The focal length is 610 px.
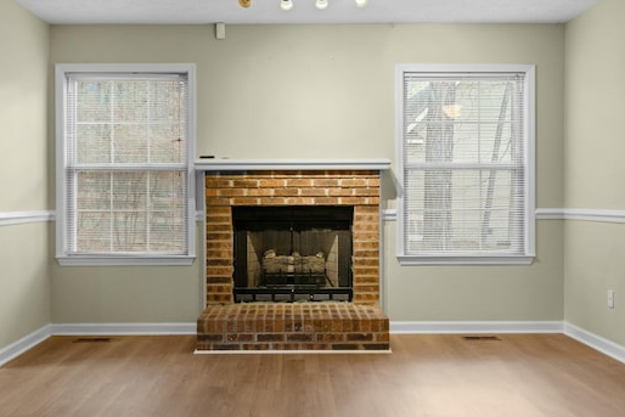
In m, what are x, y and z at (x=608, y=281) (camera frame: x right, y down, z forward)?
(2.11, 0.52, 4.42)

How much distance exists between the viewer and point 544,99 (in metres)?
5.04

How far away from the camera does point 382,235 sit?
5.02 m

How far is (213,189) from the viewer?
16.1 ft

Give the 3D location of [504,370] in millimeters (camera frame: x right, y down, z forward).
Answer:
(1249, 1056, 4033)

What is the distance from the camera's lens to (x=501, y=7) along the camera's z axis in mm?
4588

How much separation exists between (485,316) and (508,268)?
0.44 metres

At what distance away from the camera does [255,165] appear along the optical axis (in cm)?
484

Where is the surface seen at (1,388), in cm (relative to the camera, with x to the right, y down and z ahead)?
(-185, 107, 359)

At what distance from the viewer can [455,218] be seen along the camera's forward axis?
5.07 meters

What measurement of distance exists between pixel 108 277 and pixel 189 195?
37.5 inches

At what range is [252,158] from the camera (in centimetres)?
497

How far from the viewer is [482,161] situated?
5.07 meters

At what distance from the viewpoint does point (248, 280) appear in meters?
5.05

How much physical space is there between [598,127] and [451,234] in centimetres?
136

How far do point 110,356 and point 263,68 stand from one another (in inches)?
99.0

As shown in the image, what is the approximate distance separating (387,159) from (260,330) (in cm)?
165

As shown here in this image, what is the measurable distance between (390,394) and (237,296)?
1.88 metres
